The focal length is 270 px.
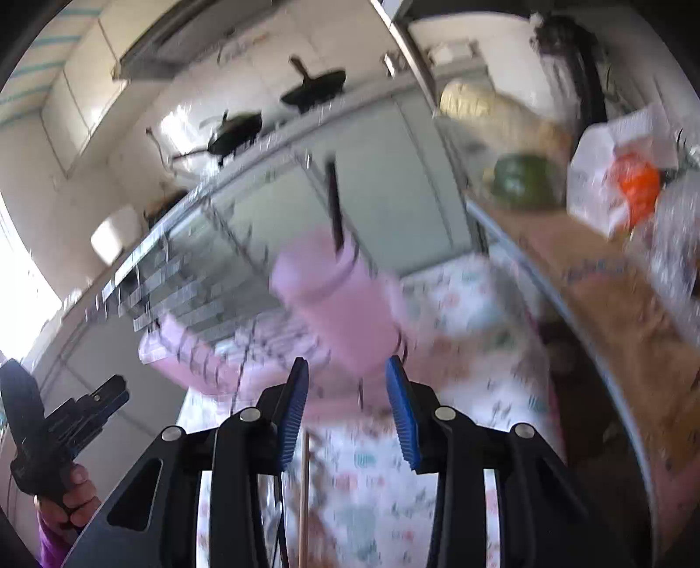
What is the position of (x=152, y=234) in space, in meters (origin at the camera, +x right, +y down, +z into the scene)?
(-0.899, -0.291, 0.972)

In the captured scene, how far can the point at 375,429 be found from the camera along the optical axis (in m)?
0.236

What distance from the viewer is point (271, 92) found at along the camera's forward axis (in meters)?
1.078

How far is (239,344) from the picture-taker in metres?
0.369

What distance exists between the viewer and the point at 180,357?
242mm

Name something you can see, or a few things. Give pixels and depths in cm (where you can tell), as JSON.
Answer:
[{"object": "green bowl", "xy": [523, 179], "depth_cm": 28.5}, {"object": "single chopstick", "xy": [303, 489], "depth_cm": 21.2}, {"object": "dark handle", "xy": [335, 209]}, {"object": "wire rack", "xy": [197, 354]}]

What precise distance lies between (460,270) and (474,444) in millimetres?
282

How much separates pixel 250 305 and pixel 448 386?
1.164 metres

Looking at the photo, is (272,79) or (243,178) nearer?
(243,178)

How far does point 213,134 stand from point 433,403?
1348 millimetres

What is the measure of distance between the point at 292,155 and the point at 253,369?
0.780 meters

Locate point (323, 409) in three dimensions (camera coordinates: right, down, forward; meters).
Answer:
(-0.025, 0.108, 0.244)

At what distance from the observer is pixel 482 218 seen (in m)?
0.403

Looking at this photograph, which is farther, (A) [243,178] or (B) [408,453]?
(A) [243,178]

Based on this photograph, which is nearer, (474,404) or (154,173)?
(474,404)

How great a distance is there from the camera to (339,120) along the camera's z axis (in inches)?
29.71

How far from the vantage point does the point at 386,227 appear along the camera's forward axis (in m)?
1.007

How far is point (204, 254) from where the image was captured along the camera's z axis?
3.486 ft
